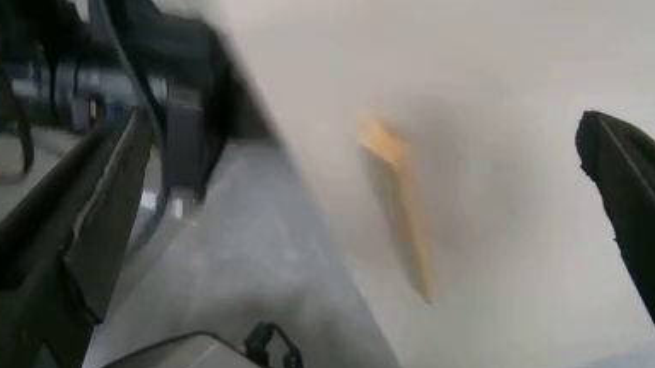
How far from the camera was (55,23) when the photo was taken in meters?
0.252

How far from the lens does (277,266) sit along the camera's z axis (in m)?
1.004

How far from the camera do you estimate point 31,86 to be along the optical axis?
0.261 m

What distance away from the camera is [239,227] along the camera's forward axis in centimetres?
105.7

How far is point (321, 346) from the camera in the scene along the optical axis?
0.928 m

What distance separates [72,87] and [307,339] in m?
0.745

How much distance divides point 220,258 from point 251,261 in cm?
6.4

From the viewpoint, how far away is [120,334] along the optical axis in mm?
1043

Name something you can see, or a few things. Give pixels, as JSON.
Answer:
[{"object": "door", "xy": [553, 89]}]

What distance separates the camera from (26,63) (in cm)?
25.7

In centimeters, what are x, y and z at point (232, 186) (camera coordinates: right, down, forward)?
(-18.4, 0.3, 109.5)

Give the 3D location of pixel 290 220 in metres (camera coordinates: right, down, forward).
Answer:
(-0.066, 0.065, 1.031)

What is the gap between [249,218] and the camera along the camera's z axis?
1059 millimetres
